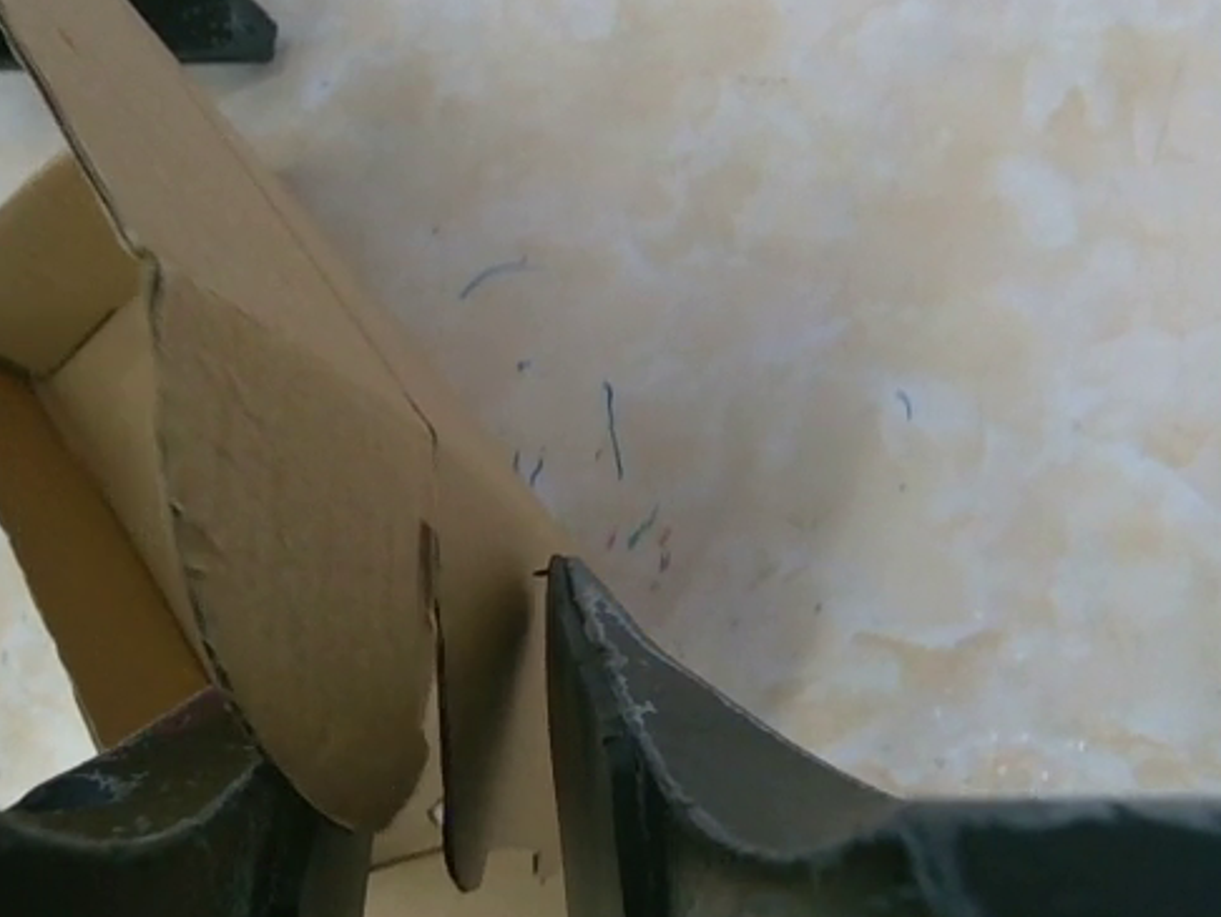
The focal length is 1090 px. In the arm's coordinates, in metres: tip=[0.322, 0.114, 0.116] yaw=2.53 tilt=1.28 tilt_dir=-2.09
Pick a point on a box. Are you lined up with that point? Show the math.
Box: pixel (285, 533)
Where the gripper would land if lowered straight down: (614, 699)
Gap right in the picture ≈ 0.009 m (measured parallel to the ground, though from here the point appears left of the landing spot)
Gap up in the picture ≈ -0.014 m (measured parallel to the ground, though from here the point appears above the landing spot)
Picture right, in the arm's axes = (cos(yaw), sin(yaw)) = (cos(2.53), sin(2.53)) = (-0.819, 0.574)
Picture up, in the arm's axes = (-sin(yaw), cos(yaw)) = (-0.574, -0.819)
Move = gap right · picture right + gap up · picture up = 0.009 · (-0.819, 0.574) + (-0.014) · (-0.574, -0.819) = (0.001, 0.017) m
New position = tip + move = (0.322, 0.114) + (0.001, 0.017) = (0.323, 0.131) m
Length of the move = √(0.001² + 0.017²) = 0.017 m
Lined up (within 0.02 m)? 0.017 < 0.02, so yes
